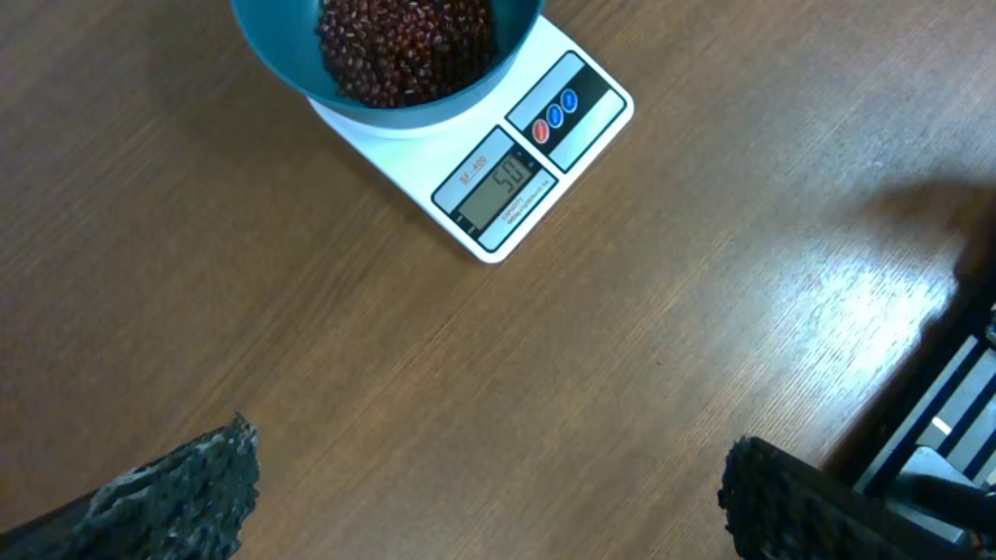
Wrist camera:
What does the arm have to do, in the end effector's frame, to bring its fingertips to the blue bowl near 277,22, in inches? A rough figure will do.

left: 5 in / up: 3 in / forward: 10 in

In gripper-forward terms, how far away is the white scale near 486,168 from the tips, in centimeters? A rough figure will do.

~26 cm

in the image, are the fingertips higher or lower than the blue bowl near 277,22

lower

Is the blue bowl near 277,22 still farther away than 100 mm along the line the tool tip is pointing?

yep

